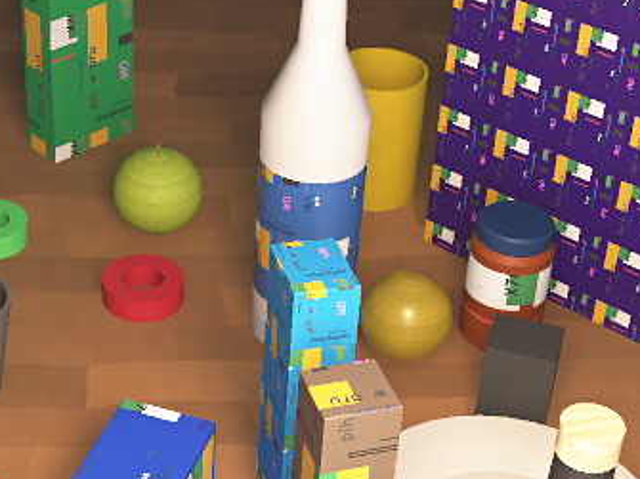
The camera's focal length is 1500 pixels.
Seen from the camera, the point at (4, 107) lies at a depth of 138.4 cm.
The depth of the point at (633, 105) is 106.5 cm.
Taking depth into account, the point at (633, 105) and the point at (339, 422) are 40.9 cm apart.
